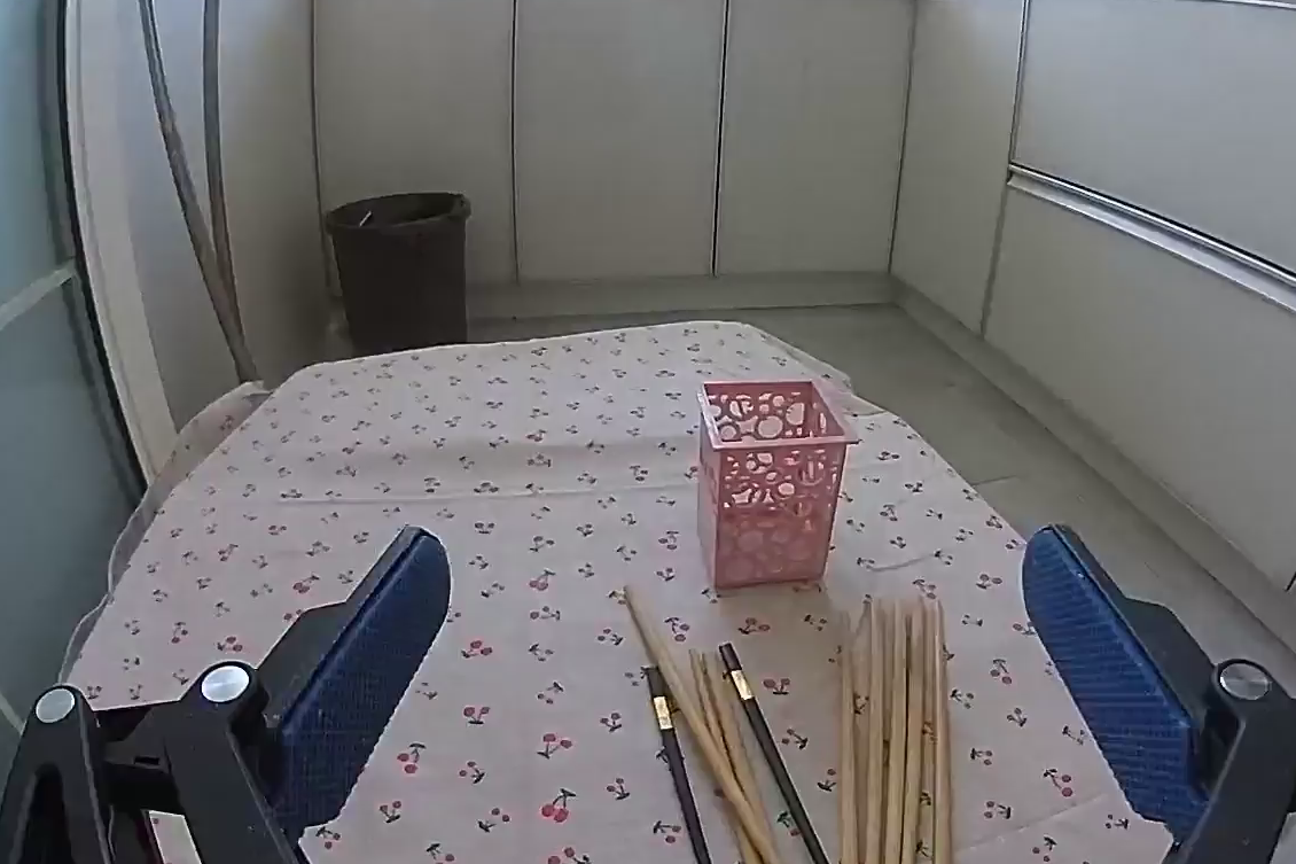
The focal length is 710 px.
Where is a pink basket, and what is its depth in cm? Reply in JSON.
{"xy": [770, 467], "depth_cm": 36.9}
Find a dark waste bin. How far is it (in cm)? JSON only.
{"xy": [399, 249], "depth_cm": 100.8}
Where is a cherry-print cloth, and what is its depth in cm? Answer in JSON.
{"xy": [508, 850], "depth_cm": 22.8}
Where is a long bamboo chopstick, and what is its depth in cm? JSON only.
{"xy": [750, 819], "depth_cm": 24.8}
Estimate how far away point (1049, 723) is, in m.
0.301
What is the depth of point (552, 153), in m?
1.292
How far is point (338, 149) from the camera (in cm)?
116.6
